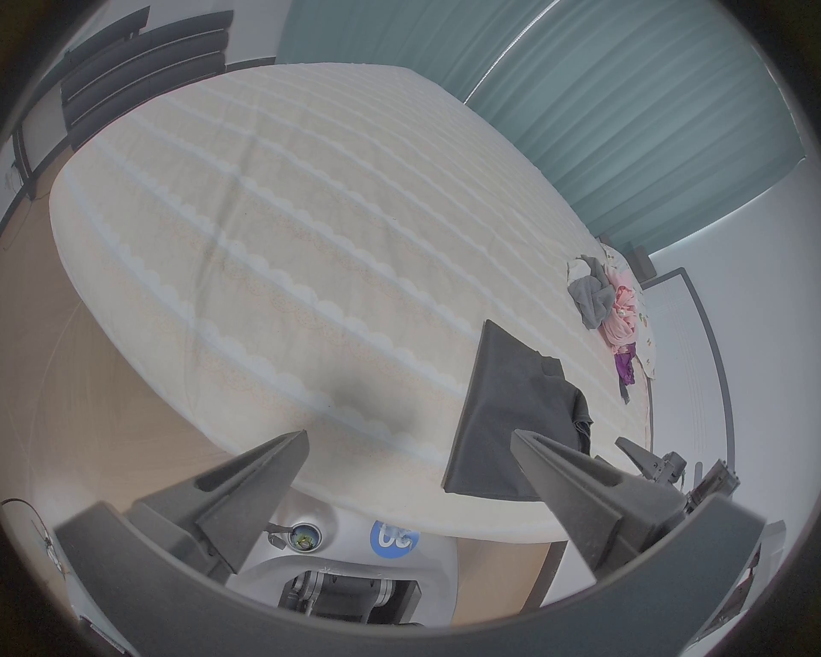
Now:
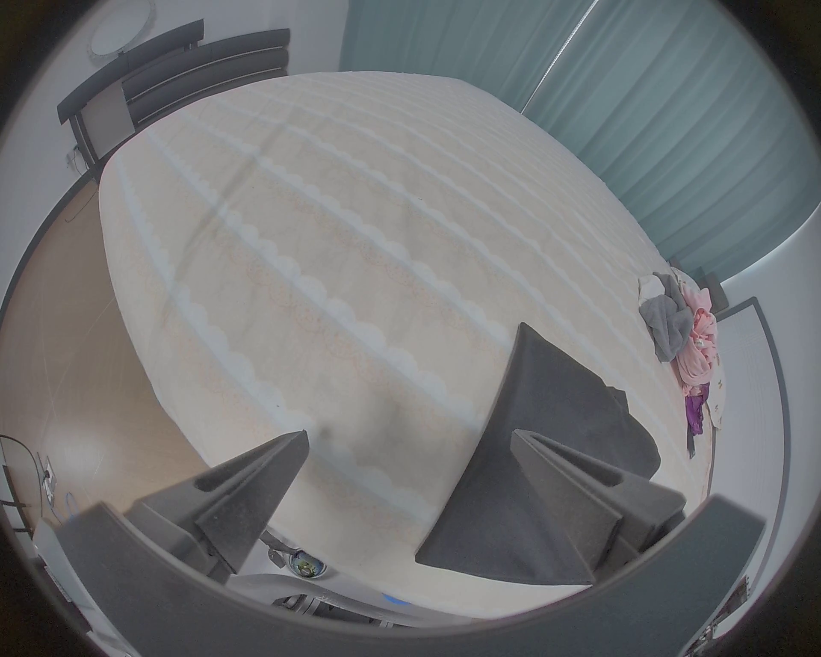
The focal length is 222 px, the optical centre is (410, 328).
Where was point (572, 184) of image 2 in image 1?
[511, 181]
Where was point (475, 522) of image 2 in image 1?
[471, 456]
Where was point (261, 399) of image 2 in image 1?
[315, 404]
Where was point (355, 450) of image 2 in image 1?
[389, 423]
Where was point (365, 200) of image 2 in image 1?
[352, 224]
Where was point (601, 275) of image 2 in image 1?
[535, 266]
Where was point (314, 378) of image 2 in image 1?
[350, 380]
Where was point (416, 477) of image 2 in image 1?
[429, 433]
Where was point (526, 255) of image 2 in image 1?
[477, 260]
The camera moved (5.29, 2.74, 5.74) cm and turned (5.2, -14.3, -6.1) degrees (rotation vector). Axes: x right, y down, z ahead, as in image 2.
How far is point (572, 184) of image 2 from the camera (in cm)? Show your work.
Same point in image 1: (511, 181)
Lens distortion: too large to triangulate
Estimated depth: about 45.3 cm
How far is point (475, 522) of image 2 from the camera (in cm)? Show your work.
Same point in image 1: (471, 456)
Lens distortion: too large to triangulate
Estimated depth: about 12.0 cm
